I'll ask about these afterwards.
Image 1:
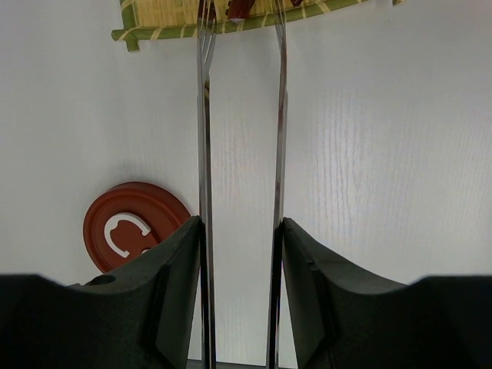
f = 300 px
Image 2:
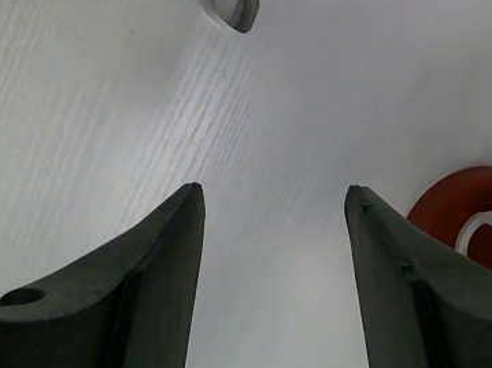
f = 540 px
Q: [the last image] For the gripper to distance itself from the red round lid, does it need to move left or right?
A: Left.
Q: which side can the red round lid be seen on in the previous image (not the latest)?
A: Left.
